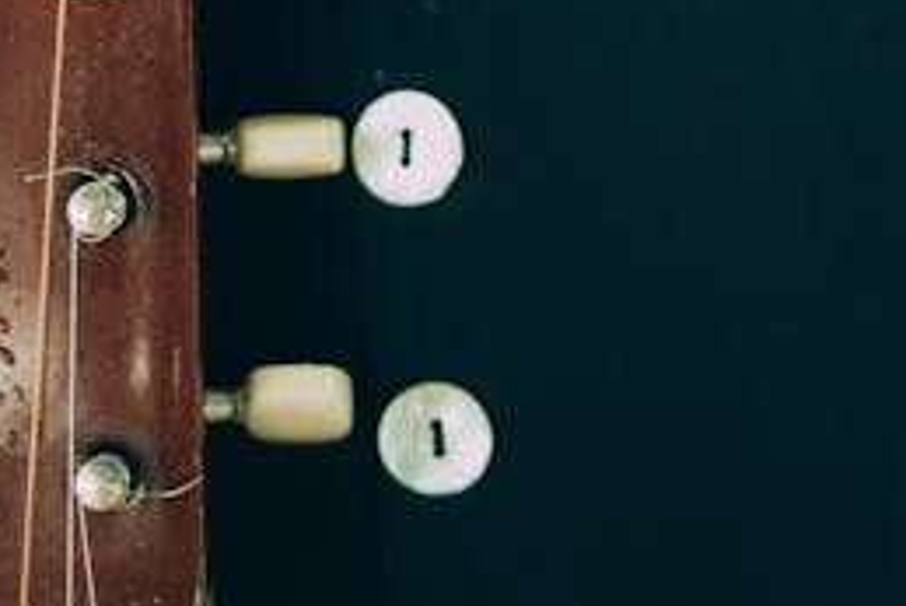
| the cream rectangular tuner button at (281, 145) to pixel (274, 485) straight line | 59 mm |
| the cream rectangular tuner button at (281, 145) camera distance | 417 mm |
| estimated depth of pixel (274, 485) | 444 mm |
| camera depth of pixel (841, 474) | 437 mm |
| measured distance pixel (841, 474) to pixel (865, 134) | 51 mm |
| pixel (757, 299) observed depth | 435 mm |
